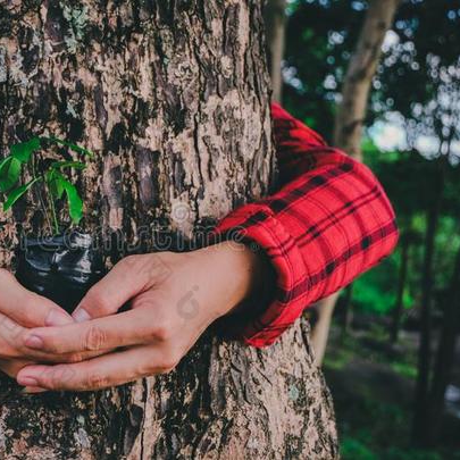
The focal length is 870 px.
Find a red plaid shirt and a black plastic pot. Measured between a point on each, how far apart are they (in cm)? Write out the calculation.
Red plaid shirt: pixel (283, 224), depth ~ 85.2 cm
Black plastic pot: pixel (59, 267), depth ~ 77.7 cm
Difference in the image plane ~ 21.7 cm
Depth difference = 85.2 - 77.7 = 7.5 cm
Total distance = sqrt(difference in the image plane**2 + depth difference**2) = sqrt(21.7**2 + 7.5**2) = 23.0 cm
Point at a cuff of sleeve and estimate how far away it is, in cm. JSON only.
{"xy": [284, 269], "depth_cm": 81.7}
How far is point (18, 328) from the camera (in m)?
0.761
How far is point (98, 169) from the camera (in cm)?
83.6
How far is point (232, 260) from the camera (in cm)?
81.4
